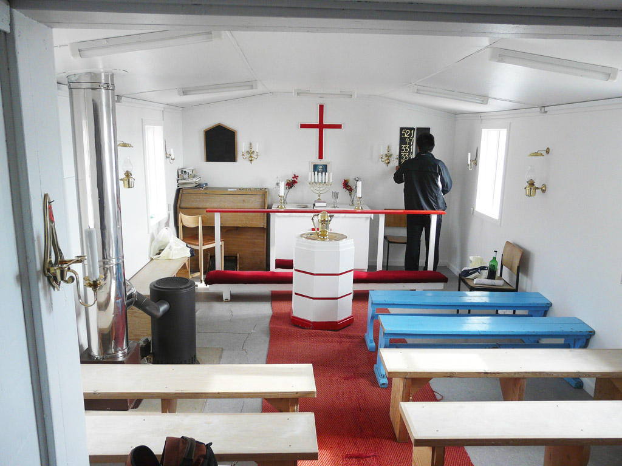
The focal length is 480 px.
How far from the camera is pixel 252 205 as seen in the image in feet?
23.0

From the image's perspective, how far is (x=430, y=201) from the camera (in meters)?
6.12

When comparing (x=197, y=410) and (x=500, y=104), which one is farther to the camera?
(x=500, y=104)

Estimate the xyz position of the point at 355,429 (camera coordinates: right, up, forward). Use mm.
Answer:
(288, -1288, 3160)

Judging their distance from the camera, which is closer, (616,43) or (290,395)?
(616,43)

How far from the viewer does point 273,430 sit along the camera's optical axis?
2.27 m

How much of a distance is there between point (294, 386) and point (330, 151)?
16.9 ft

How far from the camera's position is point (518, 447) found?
3039 millimetres

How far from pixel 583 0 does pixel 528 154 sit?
4146 millimetres

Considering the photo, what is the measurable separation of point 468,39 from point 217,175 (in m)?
5.36

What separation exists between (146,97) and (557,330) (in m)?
4.44

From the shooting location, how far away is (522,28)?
1.28 m

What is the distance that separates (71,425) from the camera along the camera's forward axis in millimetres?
1507

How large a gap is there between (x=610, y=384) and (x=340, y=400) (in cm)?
177

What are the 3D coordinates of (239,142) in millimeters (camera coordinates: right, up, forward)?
(-1080, 1365, 7316)

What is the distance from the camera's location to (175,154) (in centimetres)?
686

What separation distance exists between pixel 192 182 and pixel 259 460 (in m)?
5.43

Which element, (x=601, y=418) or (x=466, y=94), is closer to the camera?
(x=601, y=418)

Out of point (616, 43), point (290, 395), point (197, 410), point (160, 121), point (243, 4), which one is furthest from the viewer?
point (160, 121)

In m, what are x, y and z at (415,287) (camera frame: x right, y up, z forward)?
(1.20, -0.63, 5.58)

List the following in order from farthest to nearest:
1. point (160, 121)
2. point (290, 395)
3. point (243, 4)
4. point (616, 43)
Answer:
1. point (160, 121)
2. point (290, 395)
3. point (616, 43)
4. point (243, 4)

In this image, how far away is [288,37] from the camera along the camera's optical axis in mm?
2803

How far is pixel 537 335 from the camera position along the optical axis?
3.58 meters
